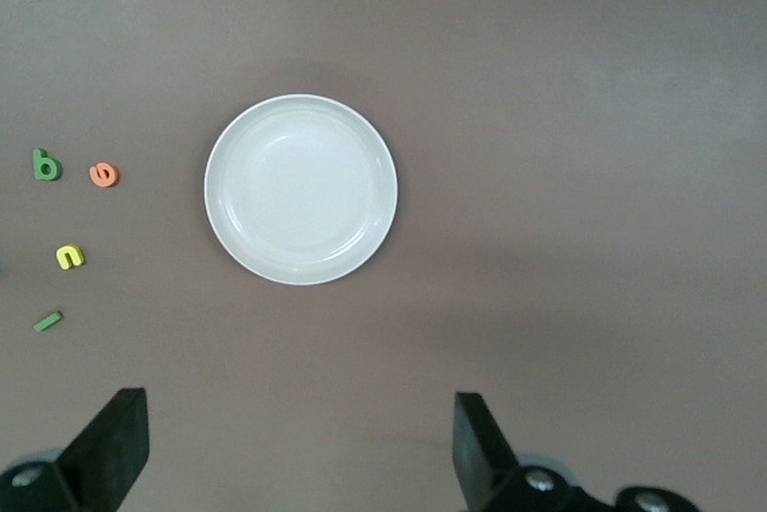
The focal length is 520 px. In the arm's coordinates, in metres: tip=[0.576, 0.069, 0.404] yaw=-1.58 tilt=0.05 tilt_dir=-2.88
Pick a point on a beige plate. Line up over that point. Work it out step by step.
Beige plate: at (300, 189)
Going straight down, the gripper lands at: (321, 209)
Error right in the image: about -0.021 m
Error up in the image: about 0.022 m
Image right, in the arm's axes = (cos(yaw), sin(yaw)) = (cos(-1.58), sin(-1.58)) = (-0.009, -1.000)
Image up, in the arm's axes = (-sin(yaw), cos(yaw)) = (1.000, -0.009)
Move = error right * image right + error up * image up = -0.021 * (-0.009, -1.000) + 0.022 * (1.000, -0.009) = (0.022, 0.021) m
New position = tip + move = (0.576, 0.069) + (0.022, 0.021) = (0.598, 0.090) m
Distance to move = sqrt(0.022^2 + 0.021^2) = 0.030 m
Lined up already (within 0.02 m)? 0.030 >= 0.02, so no
